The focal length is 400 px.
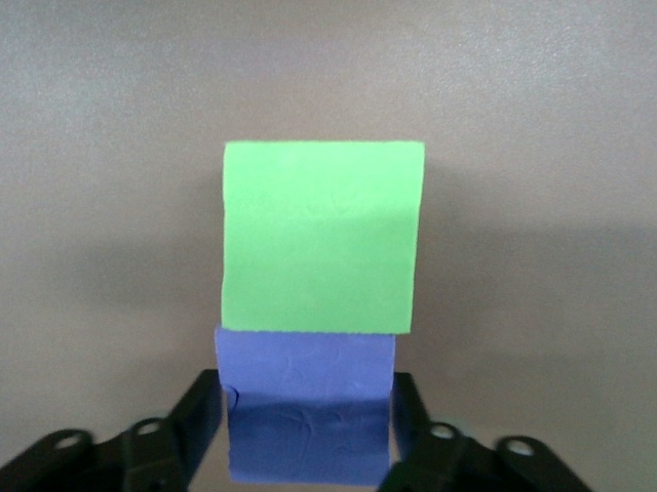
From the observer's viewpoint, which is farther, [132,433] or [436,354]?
[436,354]

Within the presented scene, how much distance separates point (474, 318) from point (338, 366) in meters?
0.082

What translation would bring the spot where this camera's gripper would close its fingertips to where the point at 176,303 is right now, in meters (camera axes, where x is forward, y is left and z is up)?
(0.020, 0.062, 0.037)

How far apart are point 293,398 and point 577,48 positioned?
0.173 meters

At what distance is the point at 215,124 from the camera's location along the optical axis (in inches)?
6.57

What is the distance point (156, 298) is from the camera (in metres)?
0.184

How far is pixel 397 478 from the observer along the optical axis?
0.086m

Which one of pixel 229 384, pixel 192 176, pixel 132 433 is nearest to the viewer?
pixel 132 433

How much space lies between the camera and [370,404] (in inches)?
5.28

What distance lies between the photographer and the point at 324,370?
0.132 m

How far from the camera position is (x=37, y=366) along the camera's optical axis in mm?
193

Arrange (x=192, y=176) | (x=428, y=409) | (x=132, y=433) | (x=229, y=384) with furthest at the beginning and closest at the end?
(x=428, y=409)
(x=192, y=176)
(x=229, y=384)
(x=132, y=433)

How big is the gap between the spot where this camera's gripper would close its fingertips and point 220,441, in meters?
0.066

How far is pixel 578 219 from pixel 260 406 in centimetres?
15.2

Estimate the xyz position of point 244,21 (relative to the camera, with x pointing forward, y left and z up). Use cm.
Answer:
(15.8, 3.5, 9.2)

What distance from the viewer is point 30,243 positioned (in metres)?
0.180

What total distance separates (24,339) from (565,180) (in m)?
0.259

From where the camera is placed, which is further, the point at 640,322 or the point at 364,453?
the point at 640,322

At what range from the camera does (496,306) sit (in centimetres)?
18.1

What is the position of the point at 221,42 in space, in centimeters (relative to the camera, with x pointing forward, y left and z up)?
(16.0, 4.5, 8.4)

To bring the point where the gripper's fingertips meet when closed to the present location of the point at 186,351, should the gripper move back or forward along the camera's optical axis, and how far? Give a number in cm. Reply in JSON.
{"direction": "forward", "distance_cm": 2.5}

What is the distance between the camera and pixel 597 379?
0.616ft

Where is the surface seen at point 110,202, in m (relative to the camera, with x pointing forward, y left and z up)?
(0.175, 0.098, 0.021)

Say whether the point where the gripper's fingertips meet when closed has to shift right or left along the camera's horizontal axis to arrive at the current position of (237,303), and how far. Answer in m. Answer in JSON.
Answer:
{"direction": "left", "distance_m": 0.019}

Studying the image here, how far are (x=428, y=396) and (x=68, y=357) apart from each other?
0.577 ft

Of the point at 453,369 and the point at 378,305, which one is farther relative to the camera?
the point at 453,369

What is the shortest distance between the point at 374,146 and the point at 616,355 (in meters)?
0.162
